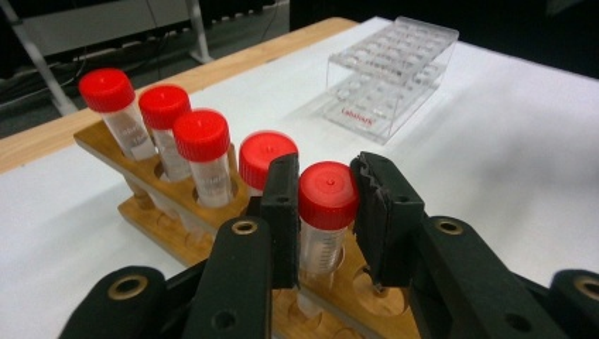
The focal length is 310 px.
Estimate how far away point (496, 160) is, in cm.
30.7
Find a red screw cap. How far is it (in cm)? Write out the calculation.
Location: (201, 127)
Edges: (175, 142), (228, 129)
Size in the image = √((228 - 175)² + (142 - 129)²) = 55 px
Actual size ≈ 2.0 cm
Depth = focal length × actual size / size in the image = 310 × 2.0 / 55 = 11.3 cm
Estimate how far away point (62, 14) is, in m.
1.277
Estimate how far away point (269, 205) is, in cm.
7.1
